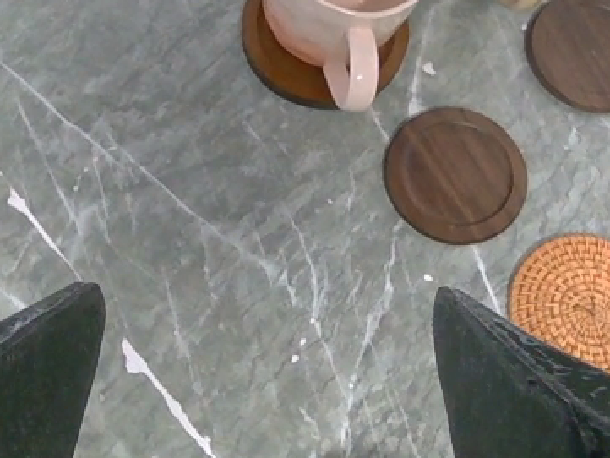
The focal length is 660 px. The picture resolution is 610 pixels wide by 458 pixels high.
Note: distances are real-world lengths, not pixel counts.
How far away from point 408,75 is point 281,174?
0.110m

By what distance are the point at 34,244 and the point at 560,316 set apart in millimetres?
315

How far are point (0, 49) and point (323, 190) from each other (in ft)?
0.750

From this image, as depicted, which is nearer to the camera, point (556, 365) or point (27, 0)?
point (556, 365)

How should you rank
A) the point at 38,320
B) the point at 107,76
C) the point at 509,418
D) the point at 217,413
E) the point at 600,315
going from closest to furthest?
the point at 509,418 < the point at 38,320 < the point at 217,413 < the point at 600,315 < the point at 107,76

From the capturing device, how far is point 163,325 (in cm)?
38.2

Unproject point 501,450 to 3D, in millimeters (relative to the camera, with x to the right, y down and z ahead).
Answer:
(29, 33, 98)

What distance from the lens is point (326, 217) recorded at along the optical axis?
0.407 m

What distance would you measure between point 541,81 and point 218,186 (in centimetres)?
22.5

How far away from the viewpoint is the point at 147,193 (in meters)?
0.403

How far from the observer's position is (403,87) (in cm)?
43.4

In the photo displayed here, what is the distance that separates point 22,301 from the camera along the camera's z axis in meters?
0.381

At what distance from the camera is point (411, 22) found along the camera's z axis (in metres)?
0.448

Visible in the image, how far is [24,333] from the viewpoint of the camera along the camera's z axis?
0.357ft

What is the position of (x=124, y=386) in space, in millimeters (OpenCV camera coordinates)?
(-102, 89, 372)

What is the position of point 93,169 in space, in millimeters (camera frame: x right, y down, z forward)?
(-130, -37, 405)

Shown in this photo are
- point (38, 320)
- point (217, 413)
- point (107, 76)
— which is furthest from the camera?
point (107, 76)

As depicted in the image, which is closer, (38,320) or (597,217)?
(38,320)

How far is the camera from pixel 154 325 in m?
0.382

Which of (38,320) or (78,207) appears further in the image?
(78,207)

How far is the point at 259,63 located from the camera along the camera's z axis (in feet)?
1.372

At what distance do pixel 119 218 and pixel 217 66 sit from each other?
0.118 m

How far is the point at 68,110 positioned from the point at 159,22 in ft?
0.276
